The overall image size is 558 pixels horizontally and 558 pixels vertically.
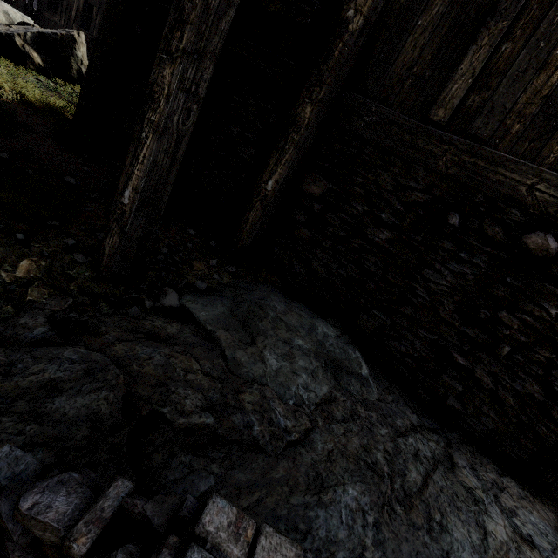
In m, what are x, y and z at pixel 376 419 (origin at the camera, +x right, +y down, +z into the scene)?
(1.05, 1.53, 3.03)

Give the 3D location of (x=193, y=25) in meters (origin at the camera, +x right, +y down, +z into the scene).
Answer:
(-0.64, -1.90, 2.10)

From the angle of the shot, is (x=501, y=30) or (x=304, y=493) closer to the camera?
(x=304, y=493)

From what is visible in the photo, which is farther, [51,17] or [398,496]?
[51,17]

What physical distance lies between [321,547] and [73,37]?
12370mm

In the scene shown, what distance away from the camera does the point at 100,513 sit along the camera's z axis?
1040 mm

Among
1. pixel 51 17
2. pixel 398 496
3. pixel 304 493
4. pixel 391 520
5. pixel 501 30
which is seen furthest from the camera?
pixel 51 17

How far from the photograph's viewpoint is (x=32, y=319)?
219 cm

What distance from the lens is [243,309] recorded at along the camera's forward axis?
134 inches

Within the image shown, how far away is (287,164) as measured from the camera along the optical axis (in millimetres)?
3949

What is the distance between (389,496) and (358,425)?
2.05 ft

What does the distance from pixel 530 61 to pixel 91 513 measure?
4.90m

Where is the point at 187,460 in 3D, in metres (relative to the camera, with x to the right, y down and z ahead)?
(-0.62, 1.23, 1.89)

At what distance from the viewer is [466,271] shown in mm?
3424

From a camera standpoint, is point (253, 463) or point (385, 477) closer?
point (253, 463)

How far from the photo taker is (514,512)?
2818 mm

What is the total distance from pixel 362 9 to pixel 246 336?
4.07 m

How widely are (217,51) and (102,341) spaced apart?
102 inches

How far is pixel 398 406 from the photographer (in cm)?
342

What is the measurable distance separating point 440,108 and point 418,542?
4.20 metres

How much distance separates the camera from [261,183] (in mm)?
4105

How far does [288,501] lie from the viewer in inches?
75.1

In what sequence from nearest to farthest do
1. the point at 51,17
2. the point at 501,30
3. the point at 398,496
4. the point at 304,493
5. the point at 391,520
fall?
the point at 304,493
the point at 391,520
the point at 398,496
the point at 501,30
the point at 51,17
